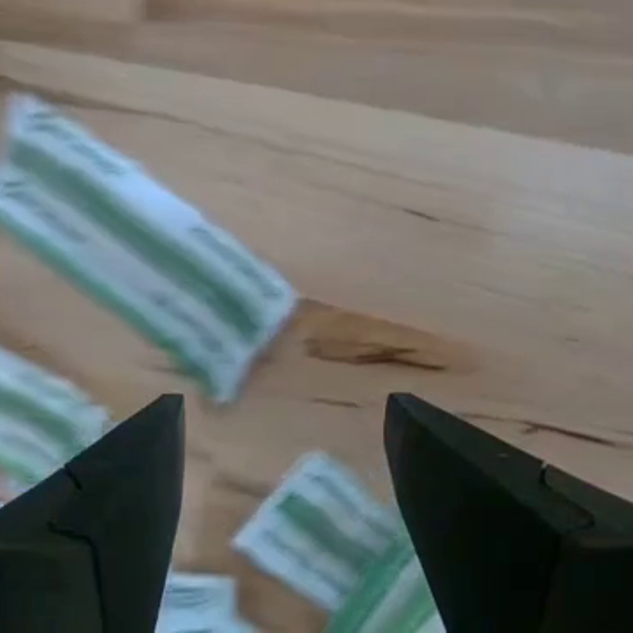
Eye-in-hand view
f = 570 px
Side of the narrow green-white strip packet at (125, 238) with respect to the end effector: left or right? left
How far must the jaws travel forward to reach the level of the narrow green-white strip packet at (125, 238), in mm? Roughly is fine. 45
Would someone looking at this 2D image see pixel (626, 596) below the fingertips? yes
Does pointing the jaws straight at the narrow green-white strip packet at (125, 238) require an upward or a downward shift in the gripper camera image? up
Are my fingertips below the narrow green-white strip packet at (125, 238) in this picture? yes
